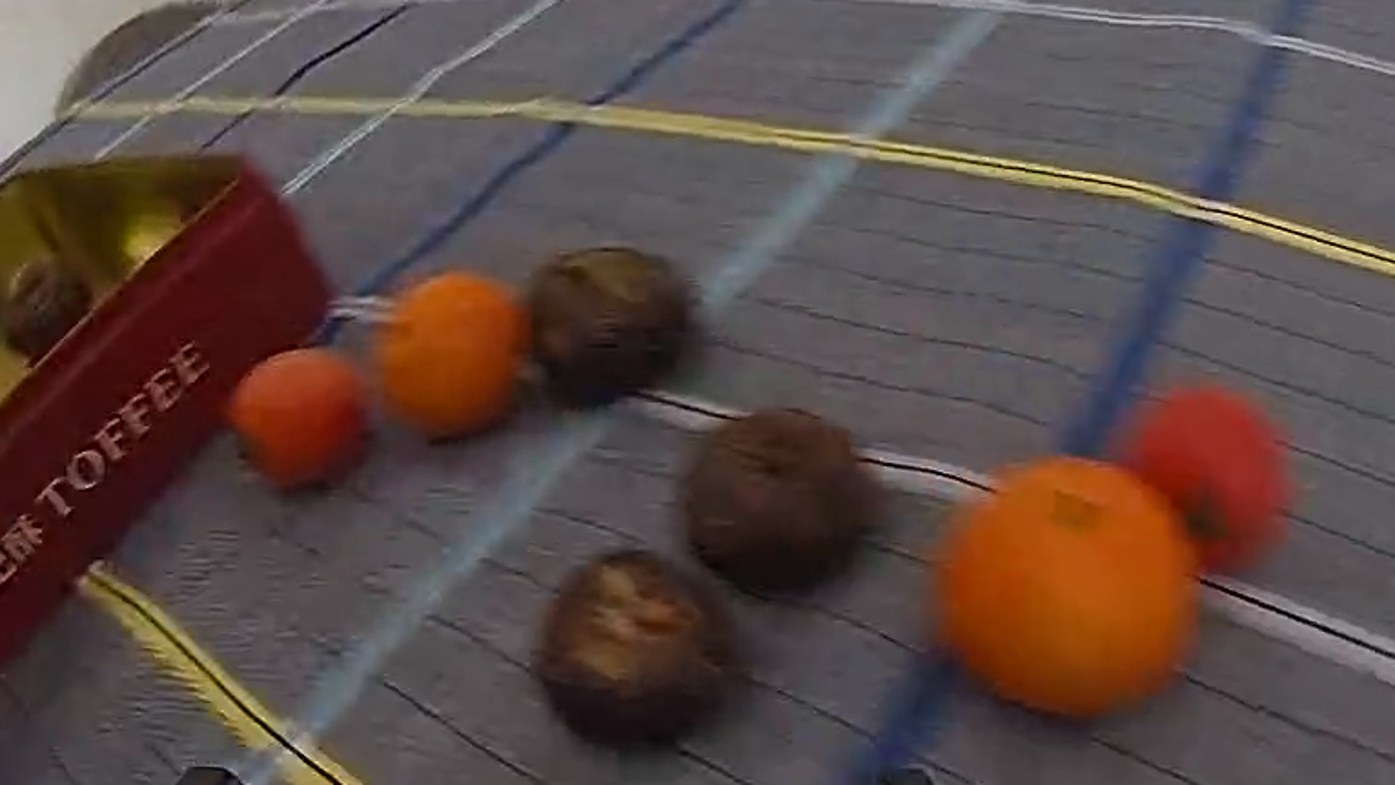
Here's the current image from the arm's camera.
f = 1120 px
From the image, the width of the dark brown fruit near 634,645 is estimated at 3.2cm.
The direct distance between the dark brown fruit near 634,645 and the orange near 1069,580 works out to 6.8cm.
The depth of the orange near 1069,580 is 14.5cm.
